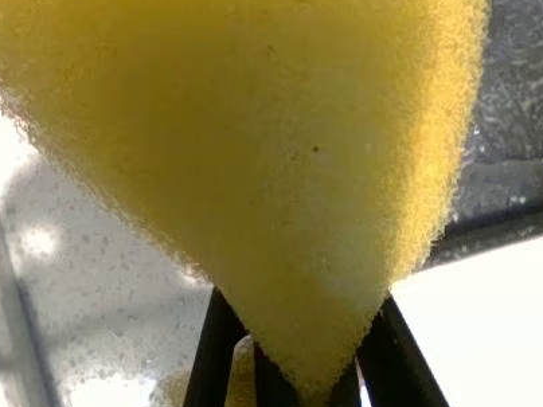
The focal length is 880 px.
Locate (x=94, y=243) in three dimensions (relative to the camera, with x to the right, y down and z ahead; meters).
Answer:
(-0.094, 0.022, 0.457)

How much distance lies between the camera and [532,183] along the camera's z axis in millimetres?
685

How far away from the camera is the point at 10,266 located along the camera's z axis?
452 millimetres

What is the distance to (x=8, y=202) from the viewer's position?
0.46 metres

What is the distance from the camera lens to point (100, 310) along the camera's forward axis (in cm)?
45.1

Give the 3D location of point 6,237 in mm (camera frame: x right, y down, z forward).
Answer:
(-140, 18, 453)

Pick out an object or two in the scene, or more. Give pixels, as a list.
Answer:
- yellow sponge (226, 42)

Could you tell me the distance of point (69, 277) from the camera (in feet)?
1.48

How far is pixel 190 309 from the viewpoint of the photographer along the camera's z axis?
45.4 cm

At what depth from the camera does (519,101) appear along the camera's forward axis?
0.70 metres

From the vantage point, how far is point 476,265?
461 mm
